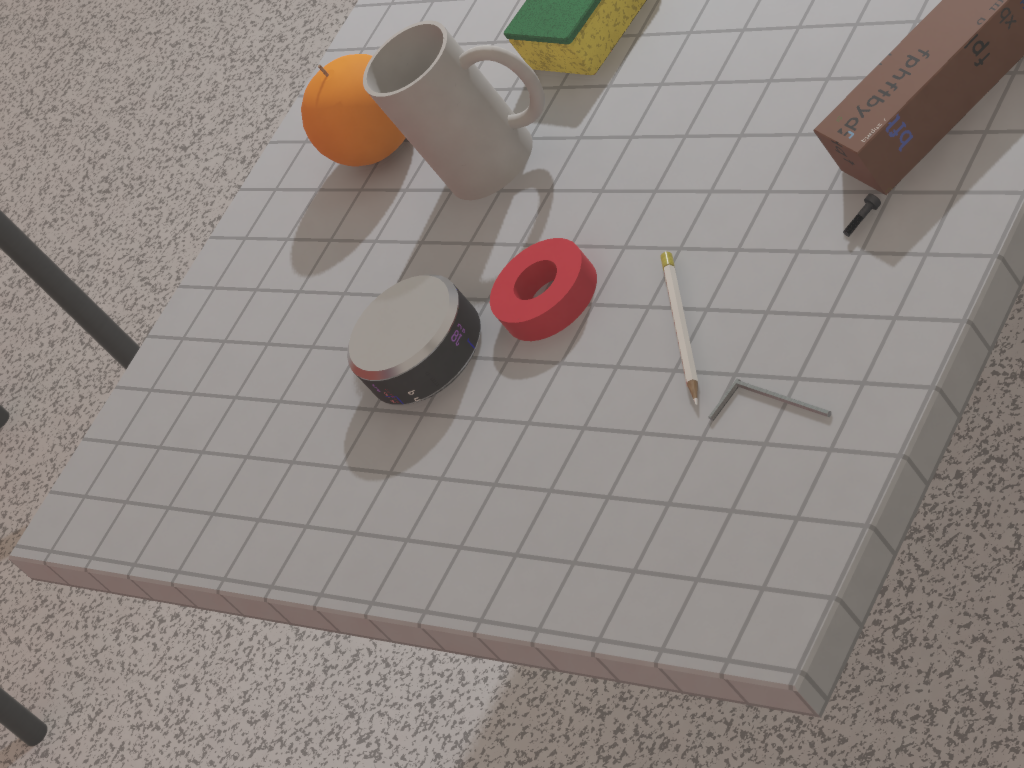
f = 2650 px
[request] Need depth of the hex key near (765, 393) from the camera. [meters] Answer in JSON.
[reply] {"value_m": 1.50}
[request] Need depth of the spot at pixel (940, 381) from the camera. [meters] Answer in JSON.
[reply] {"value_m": 1.44}
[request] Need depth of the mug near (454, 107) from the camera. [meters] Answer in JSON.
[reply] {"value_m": 1.73}
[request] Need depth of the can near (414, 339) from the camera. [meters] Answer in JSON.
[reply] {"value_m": 1.66}
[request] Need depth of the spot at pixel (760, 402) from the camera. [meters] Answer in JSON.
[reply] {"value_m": 1.51}
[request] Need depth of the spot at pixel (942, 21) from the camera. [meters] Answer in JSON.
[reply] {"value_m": 1.57}
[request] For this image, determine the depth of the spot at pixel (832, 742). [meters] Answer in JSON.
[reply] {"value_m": 2.13}
